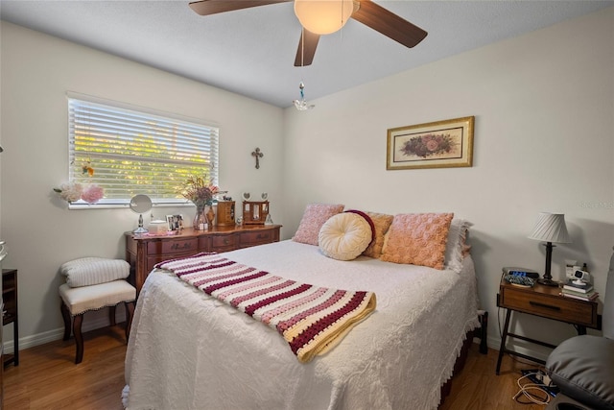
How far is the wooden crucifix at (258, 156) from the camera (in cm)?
366.4
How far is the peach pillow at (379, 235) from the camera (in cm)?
232.8
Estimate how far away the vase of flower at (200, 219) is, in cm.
290.4
